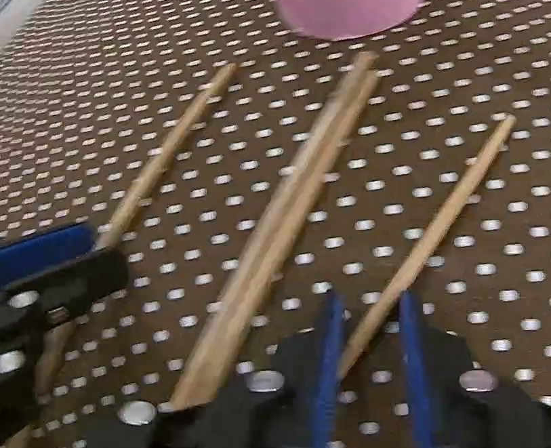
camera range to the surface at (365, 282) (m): 0.138
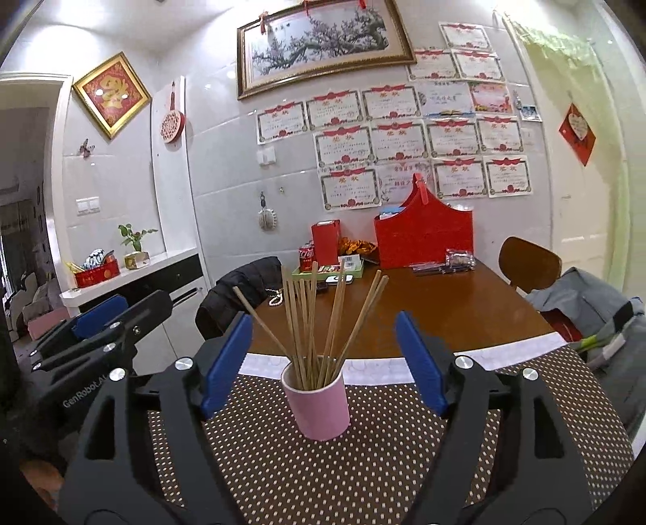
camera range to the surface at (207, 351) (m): 0.081
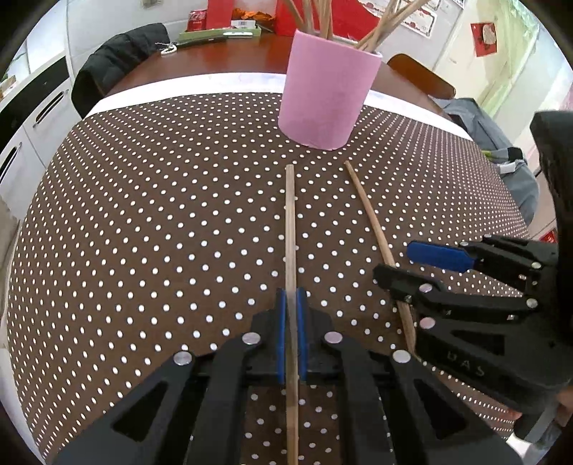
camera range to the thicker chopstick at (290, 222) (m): 0.158
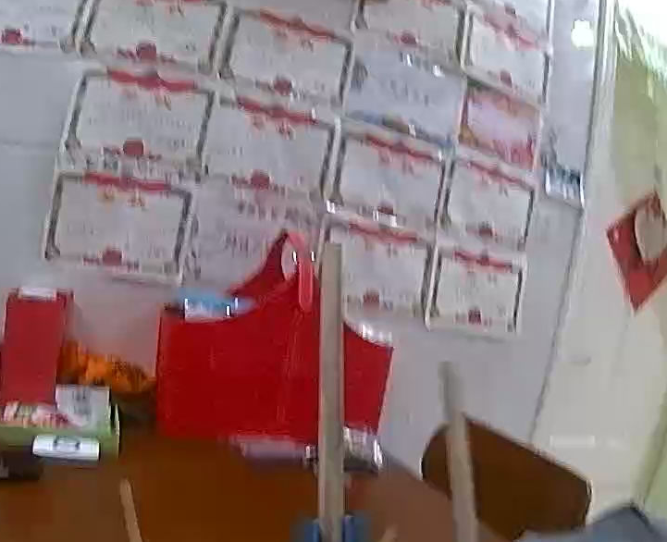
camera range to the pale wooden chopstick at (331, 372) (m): 0.157
